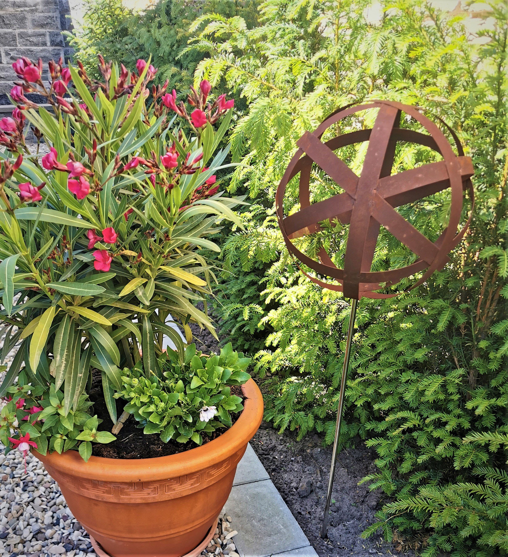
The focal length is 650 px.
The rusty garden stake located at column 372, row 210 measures 37 centimetres across.
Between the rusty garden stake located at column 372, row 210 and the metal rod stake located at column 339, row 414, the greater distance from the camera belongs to the metal rod stake.
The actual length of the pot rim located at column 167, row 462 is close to 48 centimetres.
